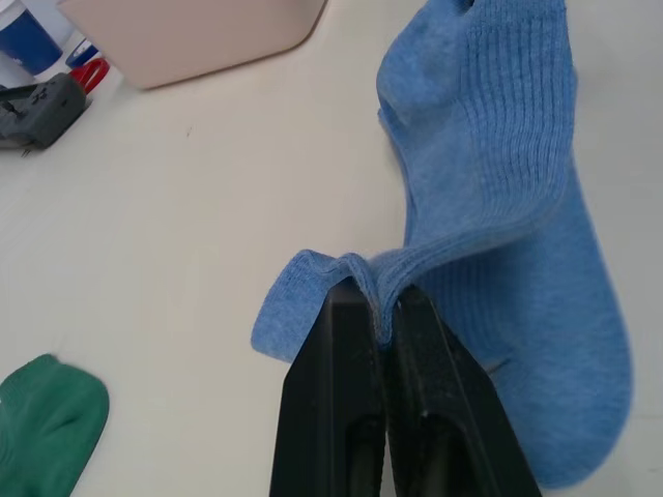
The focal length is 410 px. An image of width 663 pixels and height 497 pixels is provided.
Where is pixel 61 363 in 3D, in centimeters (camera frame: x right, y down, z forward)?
(-16.9, 7.3, 25.3)

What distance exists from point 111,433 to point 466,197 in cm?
21.1

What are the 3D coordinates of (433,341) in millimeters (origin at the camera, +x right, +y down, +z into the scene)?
(17, 16, 68)

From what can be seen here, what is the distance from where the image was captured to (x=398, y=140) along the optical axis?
205mm

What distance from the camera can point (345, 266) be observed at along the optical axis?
0.308 feet

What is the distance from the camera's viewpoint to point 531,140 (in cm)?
13.6

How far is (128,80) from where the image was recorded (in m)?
0.418

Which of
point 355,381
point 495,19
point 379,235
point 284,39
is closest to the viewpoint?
point 355,381

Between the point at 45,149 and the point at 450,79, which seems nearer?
the point at 450,79

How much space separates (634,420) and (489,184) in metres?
0.083

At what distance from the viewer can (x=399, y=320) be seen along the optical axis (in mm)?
72

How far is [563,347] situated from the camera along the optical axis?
0.417 feet

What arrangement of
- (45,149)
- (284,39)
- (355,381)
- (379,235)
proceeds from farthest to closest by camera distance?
(45,149) → (284,39) → (379,235) → (355,381)

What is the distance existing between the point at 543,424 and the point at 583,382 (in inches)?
0.72

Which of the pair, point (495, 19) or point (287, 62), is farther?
point (287, 62)

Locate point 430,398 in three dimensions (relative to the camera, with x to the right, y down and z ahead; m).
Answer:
(0.015, 0.022, 0.060)

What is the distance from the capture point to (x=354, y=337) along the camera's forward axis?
0.069 metres

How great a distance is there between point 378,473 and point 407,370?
0.016 m

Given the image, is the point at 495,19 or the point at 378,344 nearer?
the point at 378,344

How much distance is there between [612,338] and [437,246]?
7.5 cm

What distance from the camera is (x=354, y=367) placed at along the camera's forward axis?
0.210 ft

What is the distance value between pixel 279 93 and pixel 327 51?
5.5 centimetres

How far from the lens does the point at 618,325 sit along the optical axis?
13.0 centimetres
